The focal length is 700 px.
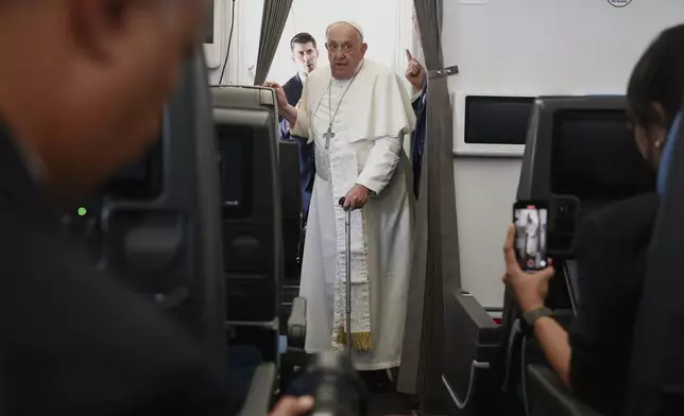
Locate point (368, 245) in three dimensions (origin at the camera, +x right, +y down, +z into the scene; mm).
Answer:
(122, 177, 3283)

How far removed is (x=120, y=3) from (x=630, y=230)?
3.23 ft

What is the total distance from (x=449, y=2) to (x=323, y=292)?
1.55 m

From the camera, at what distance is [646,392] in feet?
3.20

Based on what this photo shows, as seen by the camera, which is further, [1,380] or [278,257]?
[278,257]

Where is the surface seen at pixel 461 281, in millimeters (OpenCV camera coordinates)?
(595, 367, 3479)

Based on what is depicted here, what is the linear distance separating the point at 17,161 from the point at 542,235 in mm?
1455

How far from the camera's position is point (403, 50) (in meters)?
3.86

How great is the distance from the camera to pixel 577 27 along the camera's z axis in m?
3.54

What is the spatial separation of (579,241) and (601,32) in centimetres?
271

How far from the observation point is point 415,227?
3.18 meters

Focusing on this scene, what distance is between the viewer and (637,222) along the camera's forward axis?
1.12m

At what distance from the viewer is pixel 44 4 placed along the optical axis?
32cm

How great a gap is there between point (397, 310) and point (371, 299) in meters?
0.14

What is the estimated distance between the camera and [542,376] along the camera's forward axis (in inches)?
59.0

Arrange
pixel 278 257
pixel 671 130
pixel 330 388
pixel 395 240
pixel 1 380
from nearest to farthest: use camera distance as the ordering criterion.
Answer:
pixel 1 380, pixel 330 388, pixel 671 130, pixel 278 257, pixel 395 240

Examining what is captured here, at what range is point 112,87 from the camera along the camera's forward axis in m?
0.34

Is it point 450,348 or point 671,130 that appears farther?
point 450,348

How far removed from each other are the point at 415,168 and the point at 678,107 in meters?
2.34

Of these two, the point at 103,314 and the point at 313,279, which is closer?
the point at 103,314

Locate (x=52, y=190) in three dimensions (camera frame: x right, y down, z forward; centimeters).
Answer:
(-14, -1, 34)

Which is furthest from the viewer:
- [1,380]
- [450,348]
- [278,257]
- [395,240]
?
[395,240]

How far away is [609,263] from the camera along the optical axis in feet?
3.76
